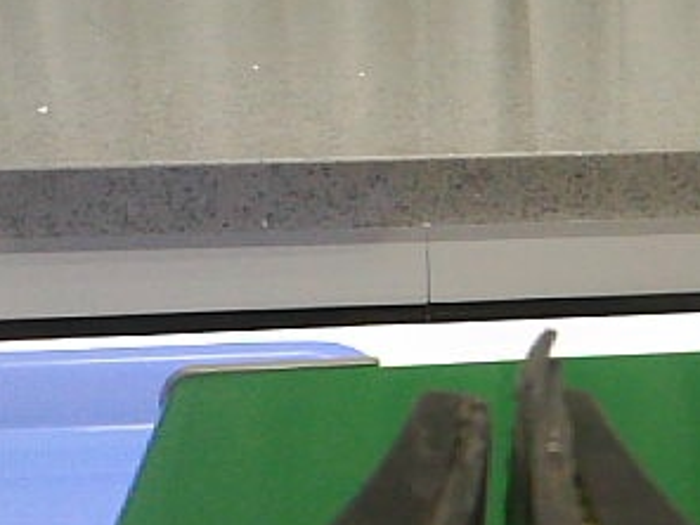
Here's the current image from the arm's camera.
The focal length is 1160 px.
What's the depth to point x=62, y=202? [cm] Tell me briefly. About 61.6 centimeters from the camera.
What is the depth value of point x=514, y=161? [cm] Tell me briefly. Its depth is about 59.7 centimeters.
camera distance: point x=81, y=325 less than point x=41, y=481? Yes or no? no
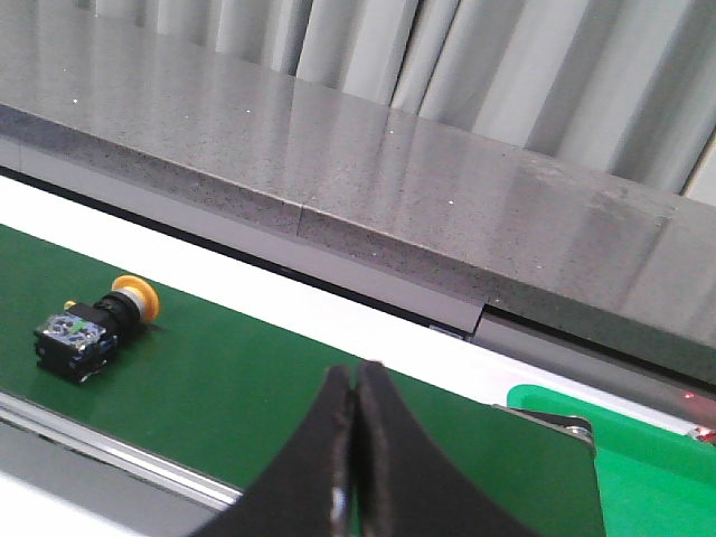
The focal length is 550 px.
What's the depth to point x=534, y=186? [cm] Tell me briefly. About 89.0 centimeters from the camera.
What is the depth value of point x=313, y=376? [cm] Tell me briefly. Its depth is about 40.1 centimeters.
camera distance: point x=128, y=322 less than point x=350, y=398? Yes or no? no
